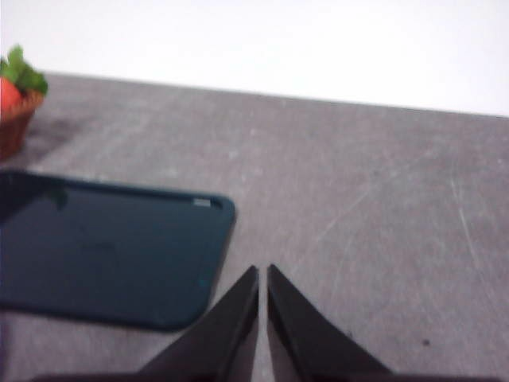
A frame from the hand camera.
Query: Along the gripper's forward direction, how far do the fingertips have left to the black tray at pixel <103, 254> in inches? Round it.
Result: 6
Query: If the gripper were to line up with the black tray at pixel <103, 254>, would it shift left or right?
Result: left
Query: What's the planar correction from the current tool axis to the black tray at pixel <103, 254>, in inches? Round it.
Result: left by 5 / down by 3
